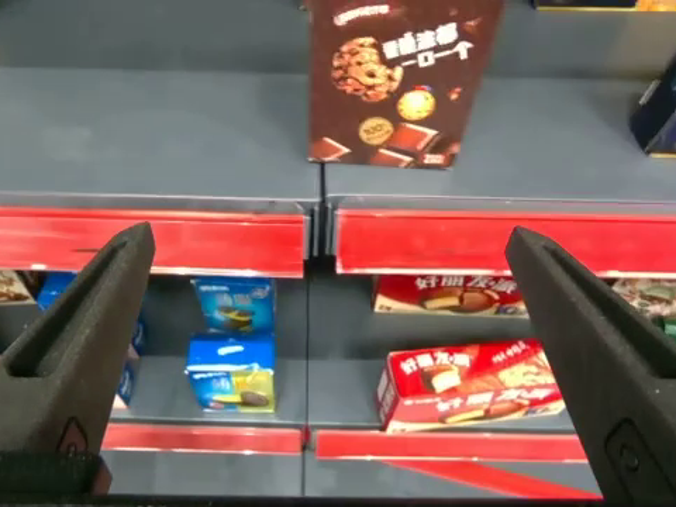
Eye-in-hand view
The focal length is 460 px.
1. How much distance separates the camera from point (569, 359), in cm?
10 centimetres
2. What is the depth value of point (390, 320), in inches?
26 inches
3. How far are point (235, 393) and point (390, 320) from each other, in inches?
10 inches
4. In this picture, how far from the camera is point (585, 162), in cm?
30 centimetres
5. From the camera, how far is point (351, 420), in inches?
23 inches
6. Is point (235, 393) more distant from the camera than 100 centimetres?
No
